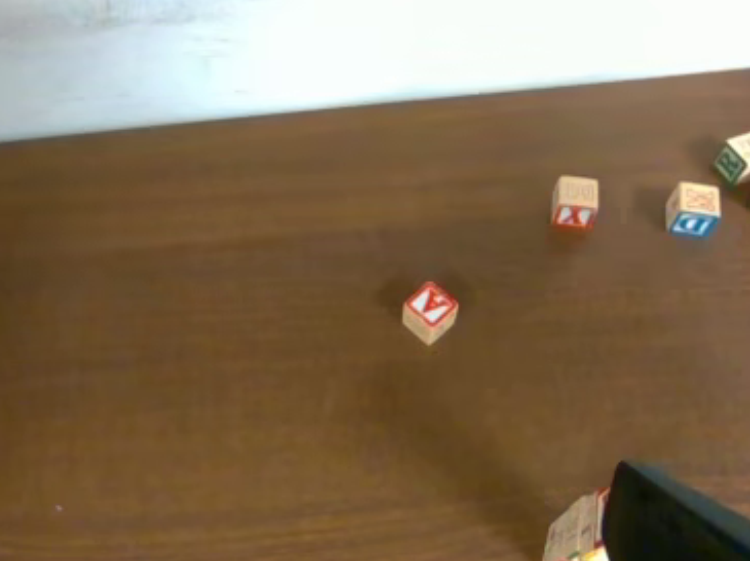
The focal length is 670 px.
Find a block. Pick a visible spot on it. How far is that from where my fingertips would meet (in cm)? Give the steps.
Where the fingertips would meet: at (277, 503), depth ≈ 9.5 cm
Block: at (430, 313), depth ≈ 50.3 cm
Forward = object depth - fingertip depth = 50.3 - 9.5 = 40.8 cm
Right of the fingertips ≈ 11.1 cm
Down from the fingertips ≈ 0.1 cm
Distance = √(forward² + right² + down²) = √(40.8² + 11.1² + 0.1²) = 42.3 cm
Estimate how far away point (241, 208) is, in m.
0.613
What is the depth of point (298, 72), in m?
0.638
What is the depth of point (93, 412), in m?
0.519
